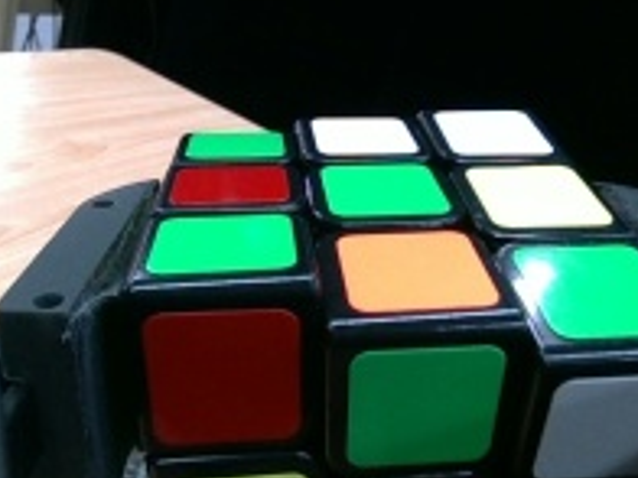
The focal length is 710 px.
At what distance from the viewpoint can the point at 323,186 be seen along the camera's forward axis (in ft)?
0.301

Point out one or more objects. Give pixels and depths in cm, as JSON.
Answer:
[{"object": "cube", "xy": [395, 352], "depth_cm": 7.0}]

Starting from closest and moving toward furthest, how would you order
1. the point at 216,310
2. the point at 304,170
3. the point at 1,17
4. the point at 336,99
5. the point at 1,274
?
1. the point at 216,310
2. the point at 304,170
3. the point at 1,274
4. the point at 336,99
5. the point at 1,17

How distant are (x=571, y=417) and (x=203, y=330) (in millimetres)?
38

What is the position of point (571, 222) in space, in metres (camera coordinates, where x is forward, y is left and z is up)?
(0.086, -0.031, 0.002)

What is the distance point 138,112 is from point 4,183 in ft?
0.597

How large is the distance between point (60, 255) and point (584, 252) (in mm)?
60

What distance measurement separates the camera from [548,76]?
3.748ft

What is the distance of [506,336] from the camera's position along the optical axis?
7.1cm

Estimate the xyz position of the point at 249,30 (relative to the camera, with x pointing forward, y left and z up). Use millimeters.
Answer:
(1397, 140, 416)

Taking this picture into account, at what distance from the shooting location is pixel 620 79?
1094 mm

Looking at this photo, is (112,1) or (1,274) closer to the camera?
(1,274)

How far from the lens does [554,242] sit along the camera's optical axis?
8.3cm

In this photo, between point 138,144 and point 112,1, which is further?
point 112,1

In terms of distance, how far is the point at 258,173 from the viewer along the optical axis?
0.095 m

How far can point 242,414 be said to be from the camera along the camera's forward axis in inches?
2.95

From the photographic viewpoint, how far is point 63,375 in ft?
0.234
